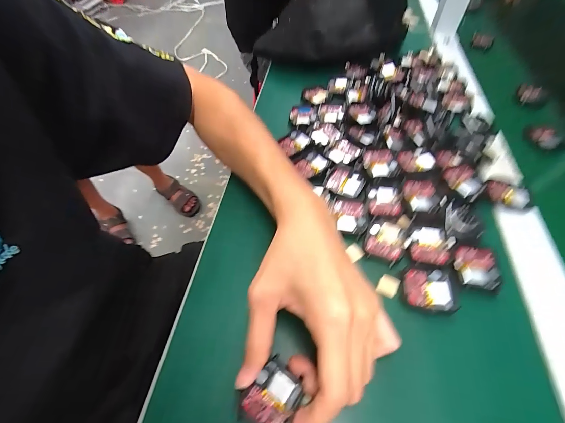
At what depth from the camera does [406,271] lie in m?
0.249

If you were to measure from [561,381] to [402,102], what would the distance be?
1.072 feet

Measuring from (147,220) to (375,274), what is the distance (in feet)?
3.842

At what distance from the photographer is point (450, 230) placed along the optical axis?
0.885ft

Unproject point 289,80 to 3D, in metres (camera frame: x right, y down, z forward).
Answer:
(0.013, -0.228, 0.469)

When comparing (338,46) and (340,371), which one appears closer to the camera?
(340,371)

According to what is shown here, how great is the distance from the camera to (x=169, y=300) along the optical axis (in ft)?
1.268

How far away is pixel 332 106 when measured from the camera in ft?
1.286

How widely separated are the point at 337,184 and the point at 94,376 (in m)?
0.375

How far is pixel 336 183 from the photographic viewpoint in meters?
0.309

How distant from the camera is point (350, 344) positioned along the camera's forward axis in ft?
0.555

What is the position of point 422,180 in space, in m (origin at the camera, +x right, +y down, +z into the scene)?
(0.152, -0.034, 0.292)

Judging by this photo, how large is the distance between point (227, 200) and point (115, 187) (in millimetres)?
1224

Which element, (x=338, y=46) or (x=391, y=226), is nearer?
(x=391, y=226)

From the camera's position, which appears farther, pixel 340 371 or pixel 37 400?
pixel 37 400

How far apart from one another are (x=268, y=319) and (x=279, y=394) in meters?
0.053

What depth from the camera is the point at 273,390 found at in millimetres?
195

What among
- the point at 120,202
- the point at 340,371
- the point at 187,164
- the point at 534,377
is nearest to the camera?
the point at 340,371

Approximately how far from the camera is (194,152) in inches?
57.23

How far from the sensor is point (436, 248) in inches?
10.24

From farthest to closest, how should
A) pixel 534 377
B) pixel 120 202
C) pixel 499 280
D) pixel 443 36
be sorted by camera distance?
pixel 120 202, pixel 443 36, pixel 499 280, pixel 534 377

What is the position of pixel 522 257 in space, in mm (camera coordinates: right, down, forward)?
(231, 45, 260)

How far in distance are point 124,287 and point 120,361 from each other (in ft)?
0.306
